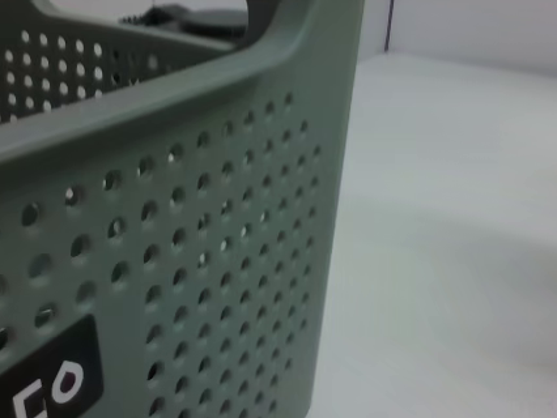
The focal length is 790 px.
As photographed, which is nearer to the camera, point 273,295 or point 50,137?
point 50,137

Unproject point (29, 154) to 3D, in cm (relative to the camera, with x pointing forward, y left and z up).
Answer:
(12.3, 3.9, 0.8)

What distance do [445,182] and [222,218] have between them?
0.371 metres

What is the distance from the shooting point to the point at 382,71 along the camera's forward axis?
0.809 m

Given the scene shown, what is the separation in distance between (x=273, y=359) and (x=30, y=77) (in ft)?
0.633

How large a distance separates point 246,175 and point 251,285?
34 millimetres

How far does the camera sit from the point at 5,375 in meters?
0.139

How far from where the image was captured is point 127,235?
0.159 m

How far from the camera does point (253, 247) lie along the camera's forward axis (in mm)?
210

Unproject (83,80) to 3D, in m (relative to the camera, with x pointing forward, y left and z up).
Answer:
(0.348, 0.086, 0.056)

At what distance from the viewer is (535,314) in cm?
39.0

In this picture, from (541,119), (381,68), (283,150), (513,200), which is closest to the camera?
(283,150)

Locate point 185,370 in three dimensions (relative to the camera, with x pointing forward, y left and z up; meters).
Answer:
(0.193, 0.023, -0.040)

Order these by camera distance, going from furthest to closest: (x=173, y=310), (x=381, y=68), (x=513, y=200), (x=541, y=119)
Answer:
(x=381, y=68), (x=541, y=119), (x=513, y=200), (x=173, y=310)

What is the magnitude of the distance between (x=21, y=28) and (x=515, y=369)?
26.2cm

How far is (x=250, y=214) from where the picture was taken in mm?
204

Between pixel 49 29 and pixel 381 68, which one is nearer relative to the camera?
pixel 49 29

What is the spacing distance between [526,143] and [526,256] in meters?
0.199

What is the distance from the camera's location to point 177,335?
0.607ft

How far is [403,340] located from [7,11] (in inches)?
9.07

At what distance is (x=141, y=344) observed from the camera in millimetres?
173

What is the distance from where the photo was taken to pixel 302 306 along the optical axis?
9.98 inches

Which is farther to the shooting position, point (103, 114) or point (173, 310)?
point (173, 310)
